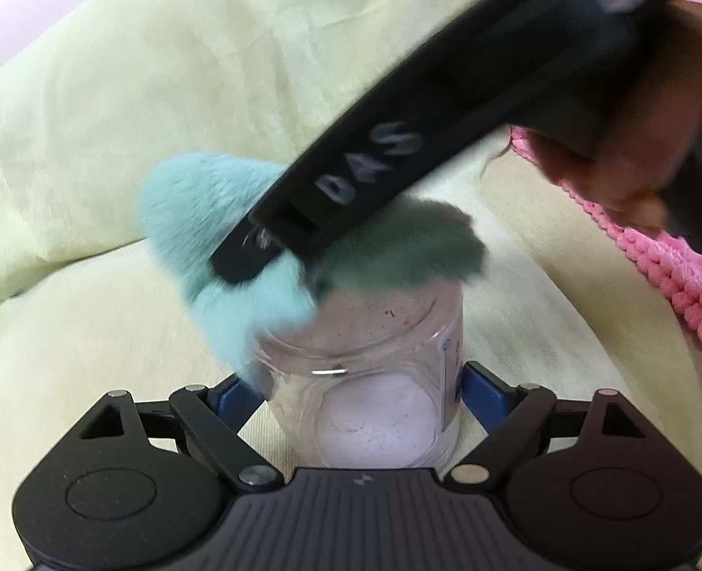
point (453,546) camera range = 43 millimetres
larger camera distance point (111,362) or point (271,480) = point (111,362)
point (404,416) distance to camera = 111 millimetres
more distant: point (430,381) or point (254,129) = point (254,129)
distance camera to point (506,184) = 444 millimetres
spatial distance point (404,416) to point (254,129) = 421 millimetres
